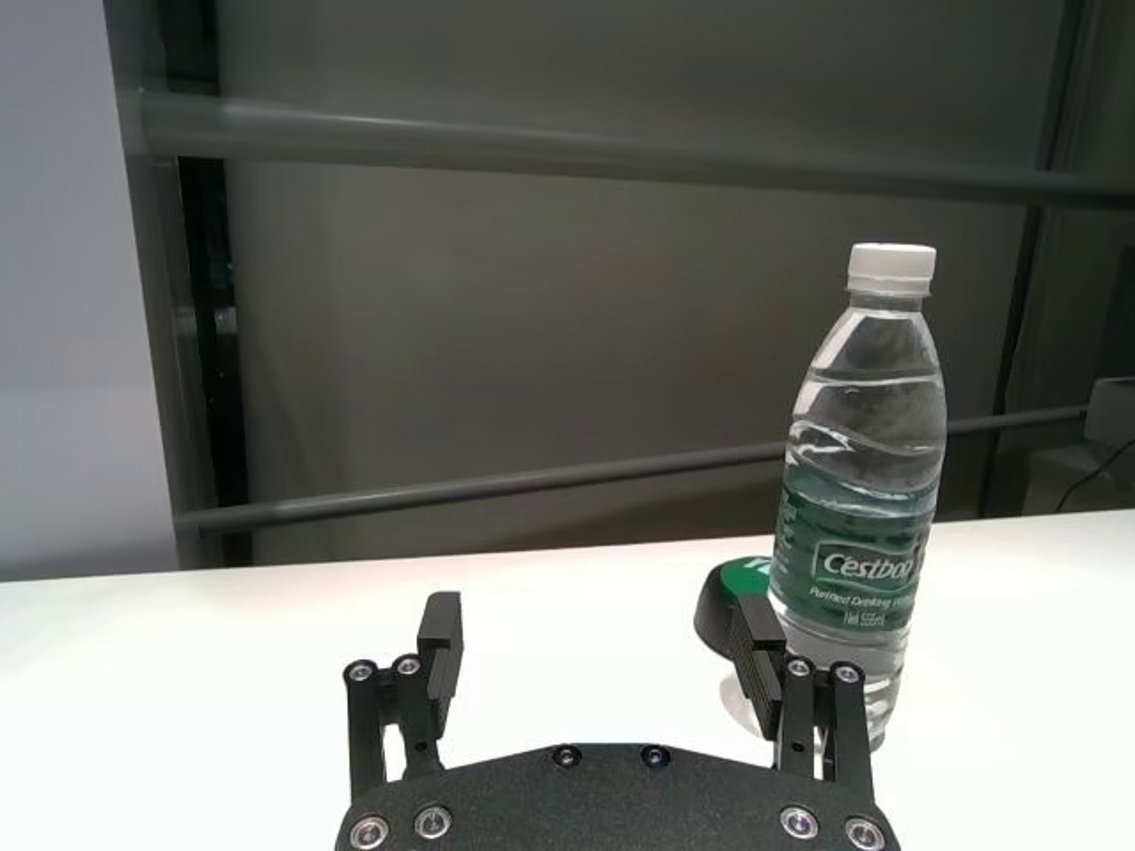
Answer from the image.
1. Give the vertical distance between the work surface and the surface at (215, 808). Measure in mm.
0 mm
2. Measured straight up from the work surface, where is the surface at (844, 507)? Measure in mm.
122 mm
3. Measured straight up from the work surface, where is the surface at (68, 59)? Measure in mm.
313 mm
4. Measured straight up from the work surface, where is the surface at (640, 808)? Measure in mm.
147 mm
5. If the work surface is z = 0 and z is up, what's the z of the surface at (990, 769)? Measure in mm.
0 mm
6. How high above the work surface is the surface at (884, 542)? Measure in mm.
109 mm
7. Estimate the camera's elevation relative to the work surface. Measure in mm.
224 mm
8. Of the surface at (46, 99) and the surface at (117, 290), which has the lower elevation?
the surface at (117, 290)
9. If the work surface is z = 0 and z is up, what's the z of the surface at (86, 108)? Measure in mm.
288 mm
